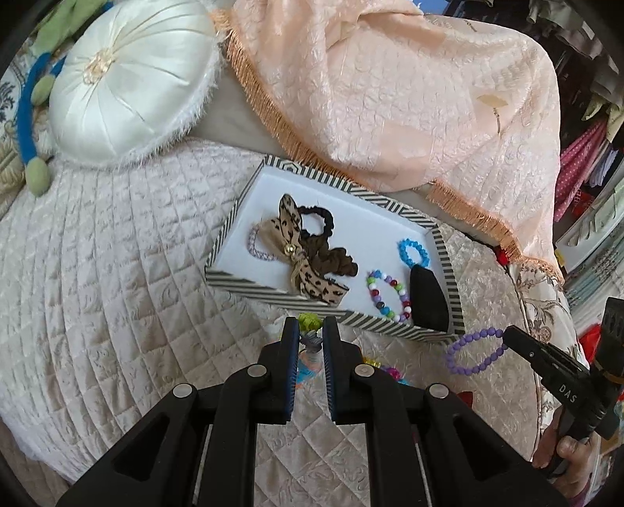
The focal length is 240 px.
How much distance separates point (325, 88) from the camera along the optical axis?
0.31 metres

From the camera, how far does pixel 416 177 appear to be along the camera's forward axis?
0.41m

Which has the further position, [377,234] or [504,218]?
[504,218]

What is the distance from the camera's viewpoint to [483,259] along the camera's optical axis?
481 mm

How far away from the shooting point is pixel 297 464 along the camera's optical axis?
0.15 m

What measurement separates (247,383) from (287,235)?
22.2cm

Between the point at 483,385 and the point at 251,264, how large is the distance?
38.6 cm

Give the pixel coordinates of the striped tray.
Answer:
(229, 230)

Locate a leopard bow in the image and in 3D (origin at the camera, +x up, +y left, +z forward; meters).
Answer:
(289, 241), at (0.013, 0.025, 0.275)

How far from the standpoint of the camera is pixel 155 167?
1.048 feet

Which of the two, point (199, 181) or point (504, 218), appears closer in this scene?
point (199, 181)

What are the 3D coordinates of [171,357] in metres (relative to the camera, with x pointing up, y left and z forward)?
(-0.093, 0.128, 0.178)

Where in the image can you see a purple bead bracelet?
[474,351]

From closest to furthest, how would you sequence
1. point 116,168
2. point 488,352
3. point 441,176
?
point 116,168 < point 488,352 < point 441,176

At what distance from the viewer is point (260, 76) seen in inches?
13.29

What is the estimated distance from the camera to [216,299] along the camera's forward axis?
232 mm

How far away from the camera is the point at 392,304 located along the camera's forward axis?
0.985 feet

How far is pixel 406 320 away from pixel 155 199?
0.38 metres

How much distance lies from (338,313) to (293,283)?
0.06 metres

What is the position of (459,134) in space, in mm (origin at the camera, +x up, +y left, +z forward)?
(228, -279, 355)
